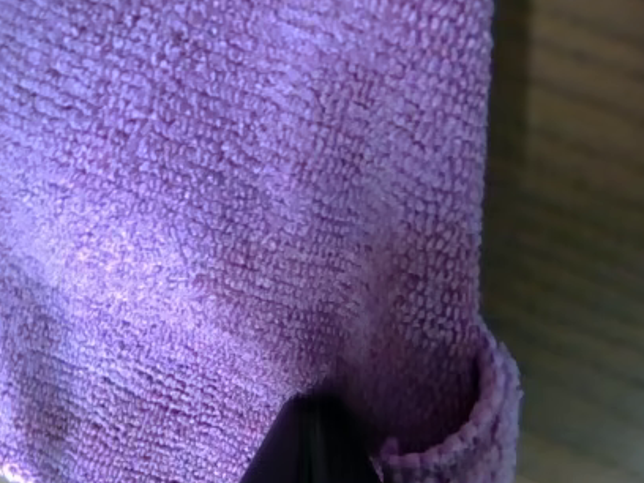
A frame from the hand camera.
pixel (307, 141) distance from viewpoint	8.3 centimetres.
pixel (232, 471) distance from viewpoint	9.8 centimetres.
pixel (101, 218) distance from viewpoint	9.0 centimetres.
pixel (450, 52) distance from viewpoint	7.4 centimetres.
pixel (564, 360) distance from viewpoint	8.7 centimetres.
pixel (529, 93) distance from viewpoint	7.7 centimetres.
